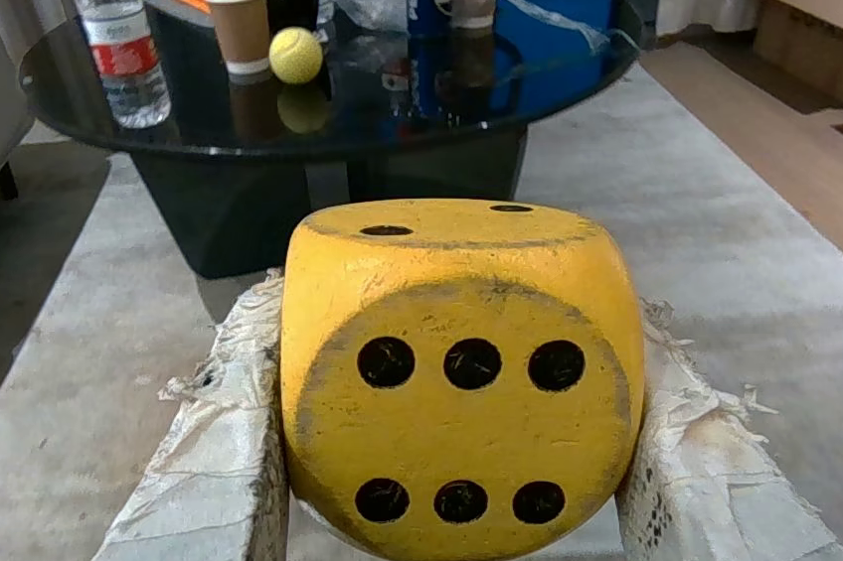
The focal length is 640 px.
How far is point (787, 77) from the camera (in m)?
1.838
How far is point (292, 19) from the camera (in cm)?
91.9
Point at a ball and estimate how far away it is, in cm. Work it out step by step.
Location: (296, 55)
Opposite edges: (296, 27), (296, 84)
Span in pixels = 84 - 27 = 57 px
Actual span ≈ 6.6 cm
Depth = focal length × actual span / span in pixels = 640 × 6.6 / 57 = 74.1 cm
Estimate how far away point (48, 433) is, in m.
0.979
